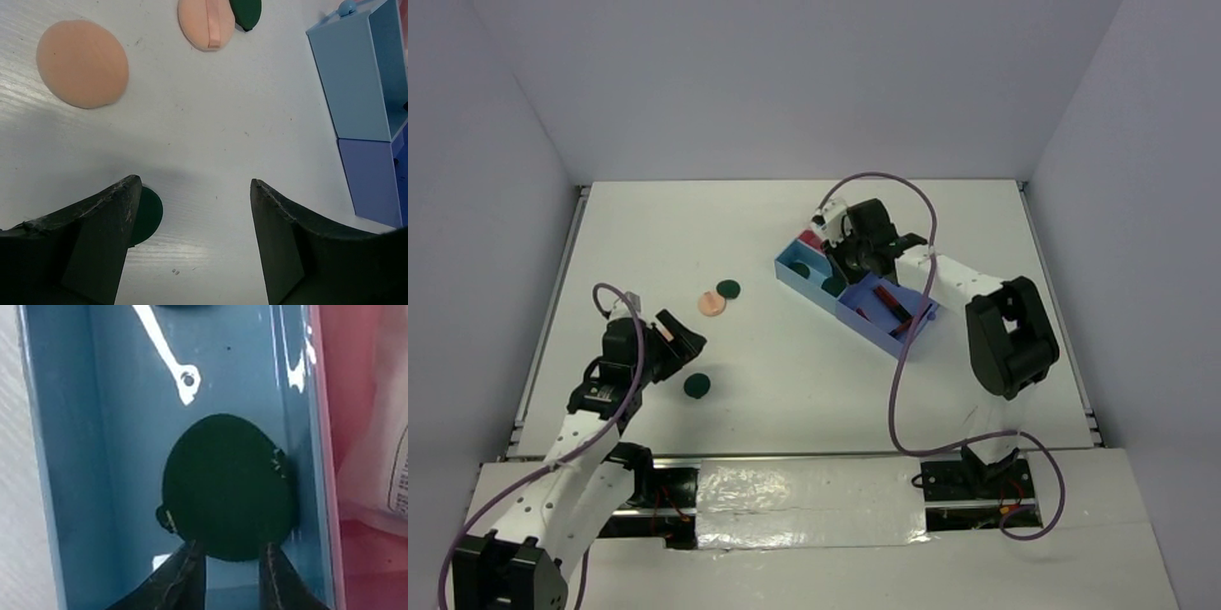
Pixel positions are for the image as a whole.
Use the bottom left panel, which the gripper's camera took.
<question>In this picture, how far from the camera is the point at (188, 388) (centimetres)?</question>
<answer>22.1 centimetres.</answer>
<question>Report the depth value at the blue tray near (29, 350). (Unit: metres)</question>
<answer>0.154 metres.</answer>
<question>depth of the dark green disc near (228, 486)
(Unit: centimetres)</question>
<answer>20.5 centimetres.</answer>
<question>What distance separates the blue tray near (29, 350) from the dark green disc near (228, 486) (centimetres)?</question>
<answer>8.2 centimetres.</answer>
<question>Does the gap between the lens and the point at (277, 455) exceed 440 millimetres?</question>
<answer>No.</answer>
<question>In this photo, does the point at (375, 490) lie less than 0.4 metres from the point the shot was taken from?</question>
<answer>Yes.</answer>
